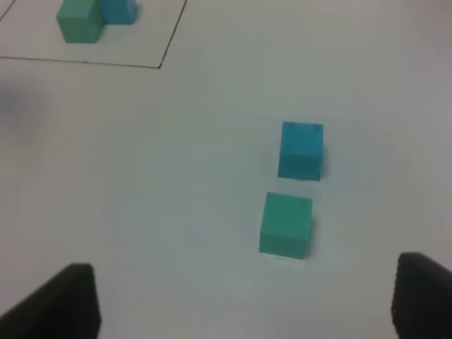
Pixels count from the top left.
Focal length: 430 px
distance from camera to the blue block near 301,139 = 0.412 m.
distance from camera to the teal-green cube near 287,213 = 0.365 m.
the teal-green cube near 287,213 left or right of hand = Right.
